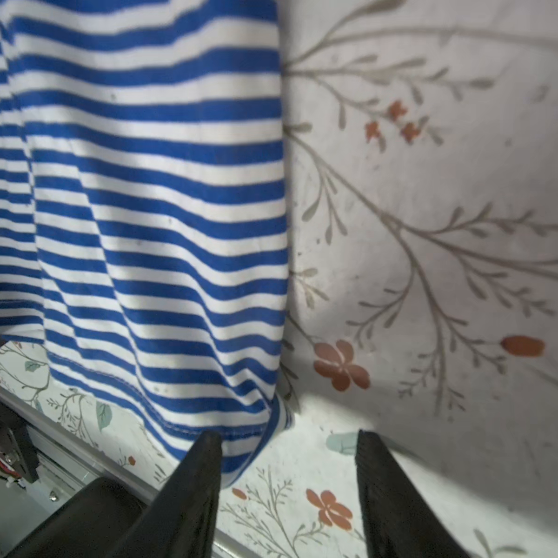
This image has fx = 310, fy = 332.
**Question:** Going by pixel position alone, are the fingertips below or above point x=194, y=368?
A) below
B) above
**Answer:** A)

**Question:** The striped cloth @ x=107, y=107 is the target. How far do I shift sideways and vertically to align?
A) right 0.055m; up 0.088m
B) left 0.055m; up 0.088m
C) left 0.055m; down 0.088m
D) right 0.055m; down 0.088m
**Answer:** B)

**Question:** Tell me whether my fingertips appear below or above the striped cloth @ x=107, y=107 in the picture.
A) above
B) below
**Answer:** B)

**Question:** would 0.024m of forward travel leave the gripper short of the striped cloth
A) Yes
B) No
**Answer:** A)

